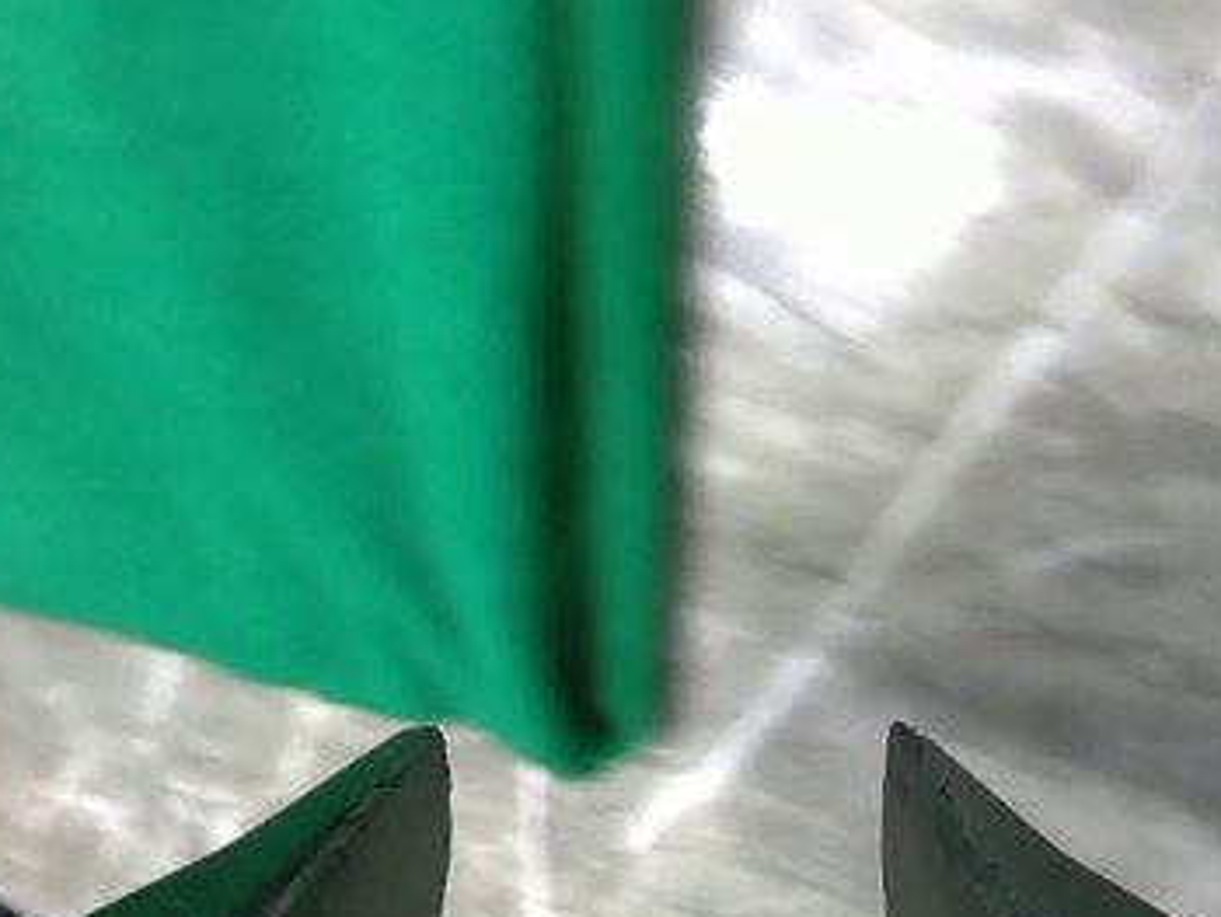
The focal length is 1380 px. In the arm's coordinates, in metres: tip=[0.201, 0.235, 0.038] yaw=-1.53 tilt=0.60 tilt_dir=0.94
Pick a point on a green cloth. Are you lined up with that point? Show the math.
Green cloth: pixel (127, 183)
Where the gripper would land if lowered straight down: (777, 642)
Error right in the picture: about -0.081 m
Error up in the picture: about 0.051 m
Picture right, in the arm's axes = (cos(yaw), sin(yaw)) = (cos(-1.53), sin(-1.53)) = (0.041, -0.999)
Picture up, in the arm's axes = (-sin(yaw), cos(yaw)) = (0.999, 0.041)
Move = error right * picture right + error up * picture up = -0.081 * (0.041, -0.999) + 0.051 * (0.999, 0.041) = (0.048, 0.083) m
New position = tip + move = (0.201, 0.235) + (0.048, 0.083) = (0.249, 0.318) m
Length of the move = sqrt(0.048^2 + 0.083^2) = 0.096 m
Lined up (within 0.02 m)? 0.096 >= 0.02, so no
